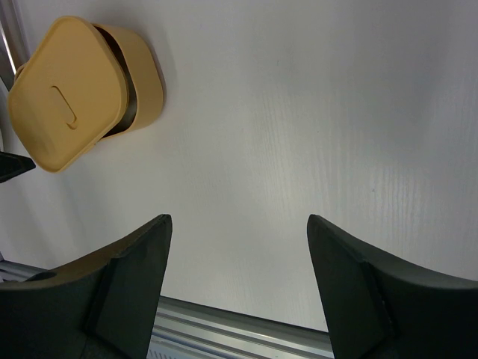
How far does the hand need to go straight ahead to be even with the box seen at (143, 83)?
Approx. 163 millimeters
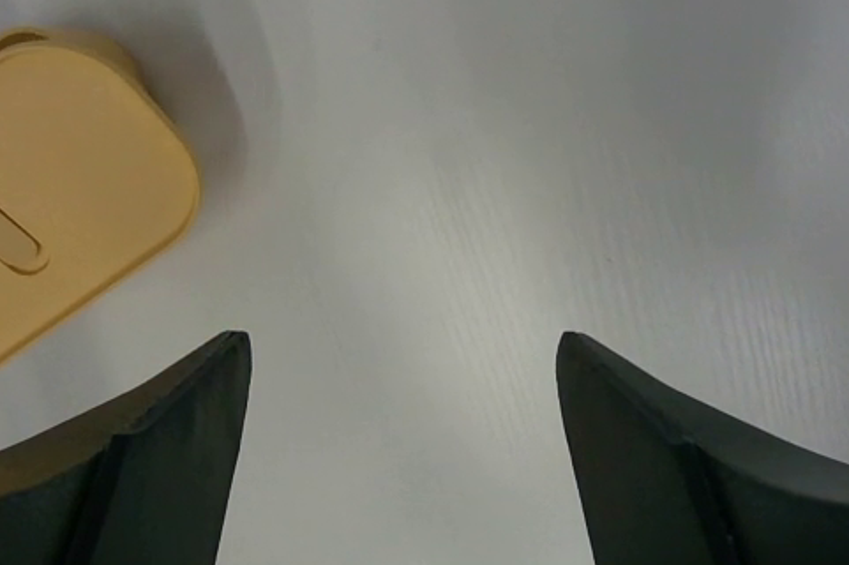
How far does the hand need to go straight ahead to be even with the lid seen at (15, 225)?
Approx. 121 millimeters
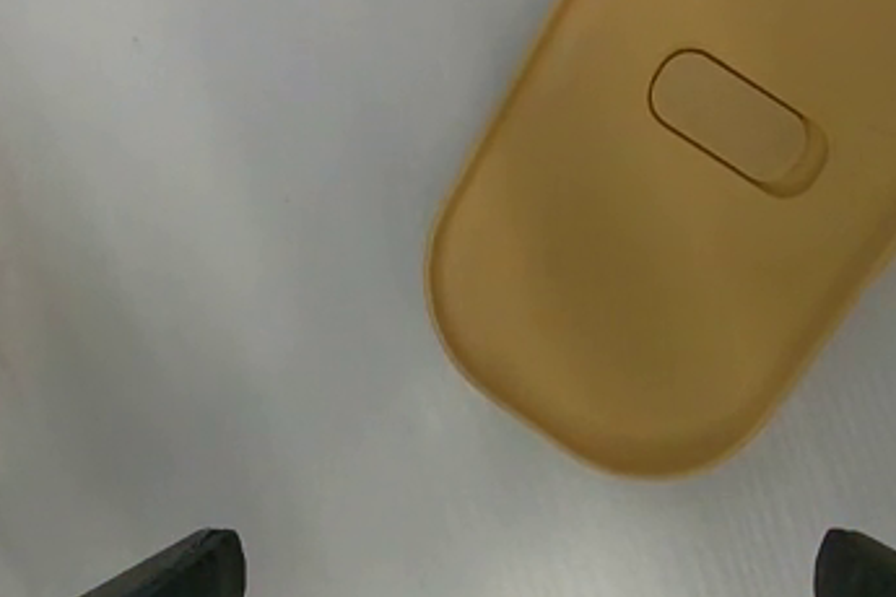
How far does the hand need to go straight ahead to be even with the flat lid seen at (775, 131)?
Approx. 130 millimeters
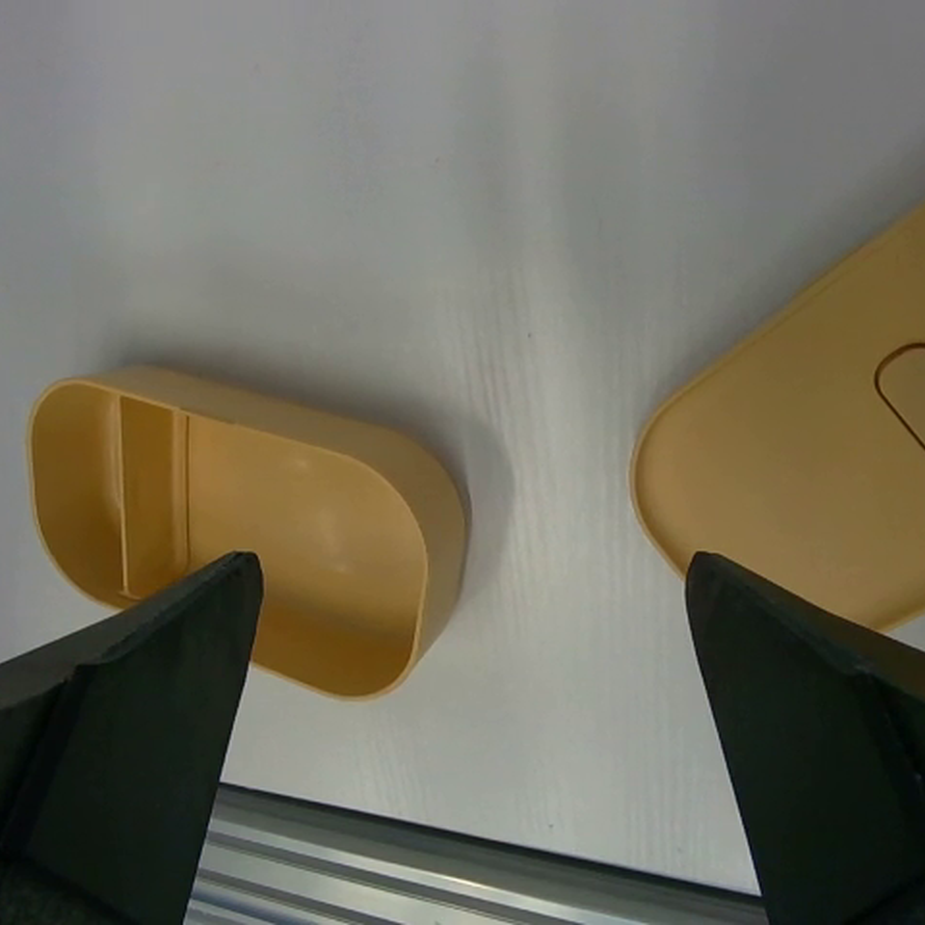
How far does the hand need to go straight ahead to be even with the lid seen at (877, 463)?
Approx. 67 millimeters
